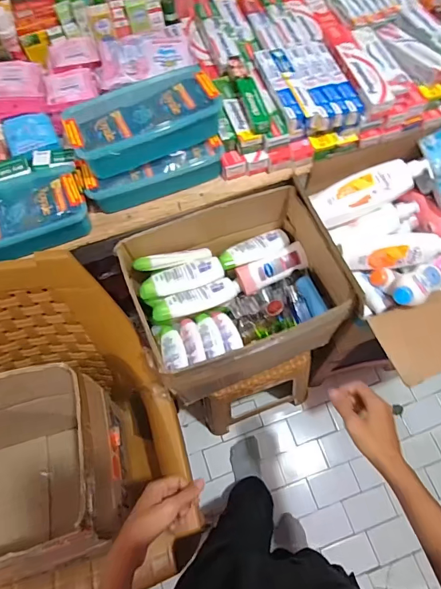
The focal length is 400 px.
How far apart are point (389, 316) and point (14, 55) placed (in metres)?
0.938

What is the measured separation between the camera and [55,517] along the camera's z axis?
35.89 inches

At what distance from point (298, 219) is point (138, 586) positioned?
2.761 ft

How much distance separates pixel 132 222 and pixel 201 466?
89.6 centimetres

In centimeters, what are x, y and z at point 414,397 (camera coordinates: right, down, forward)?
(66.4, 35.1, 133.8)

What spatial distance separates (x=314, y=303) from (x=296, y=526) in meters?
0.806

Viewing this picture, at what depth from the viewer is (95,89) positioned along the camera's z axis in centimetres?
78.7

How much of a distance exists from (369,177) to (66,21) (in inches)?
27.57

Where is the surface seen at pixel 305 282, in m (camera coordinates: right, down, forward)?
(0.183, -0.025, 0.845)

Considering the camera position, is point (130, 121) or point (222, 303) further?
point (222, 303)

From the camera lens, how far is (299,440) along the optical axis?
1.316 meters

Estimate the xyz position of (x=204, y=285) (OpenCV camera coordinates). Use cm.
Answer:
(-3.2, -2.0, 81.4)

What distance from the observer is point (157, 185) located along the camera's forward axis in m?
0.757

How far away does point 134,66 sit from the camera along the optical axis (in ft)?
2.556

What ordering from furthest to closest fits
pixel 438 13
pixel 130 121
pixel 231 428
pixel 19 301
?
1. pixel 231 428
2. pixel 438 13
3. pixel 19 301
4. pixel 130 121

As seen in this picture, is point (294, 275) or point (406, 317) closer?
point (406, 317)

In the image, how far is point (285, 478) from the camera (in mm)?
1281

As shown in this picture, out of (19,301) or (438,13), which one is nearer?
(19,301)

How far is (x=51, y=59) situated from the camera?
836mm

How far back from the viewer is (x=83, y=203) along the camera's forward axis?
690 millimetres

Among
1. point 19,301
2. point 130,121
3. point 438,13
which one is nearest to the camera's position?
point 130,121

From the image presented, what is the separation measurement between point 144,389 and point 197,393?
0.144m

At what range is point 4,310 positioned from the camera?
0.768m
